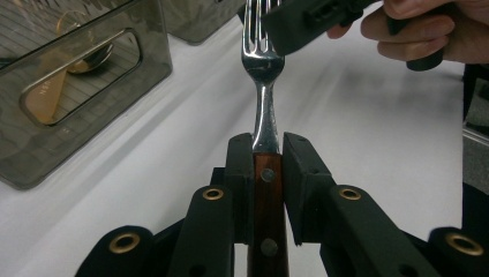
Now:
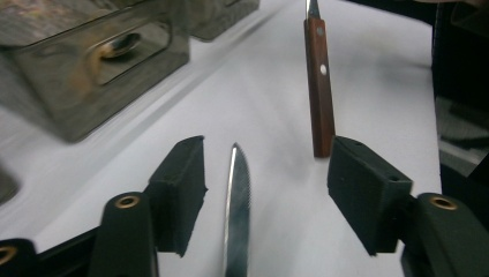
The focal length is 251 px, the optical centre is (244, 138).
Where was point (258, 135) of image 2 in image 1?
hidden
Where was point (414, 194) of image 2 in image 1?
hidden
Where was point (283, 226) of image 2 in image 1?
out of view
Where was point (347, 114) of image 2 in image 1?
[353, 142]
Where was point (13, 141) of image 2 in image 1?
out of view
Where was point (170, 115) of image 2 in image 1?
[141, 149]
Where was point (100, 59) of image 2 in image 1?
[69, 74]
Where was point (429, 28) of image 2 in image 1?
hidden
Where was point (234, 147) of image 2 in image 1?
hidden
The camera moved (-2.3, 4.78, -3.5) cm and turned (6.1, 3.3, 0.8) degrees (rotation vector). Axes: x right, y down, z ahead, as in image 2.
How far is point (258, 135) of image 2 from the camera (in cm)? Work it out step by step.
Same point in image 1: hidden, so can't triangulate
Estimated depth ≈ 21.3 cm
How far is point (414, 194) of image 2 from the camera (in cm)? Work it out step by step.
Same point in image 1: hidden, so can't triangulate
Estimated depth ≈ 19.2 cm
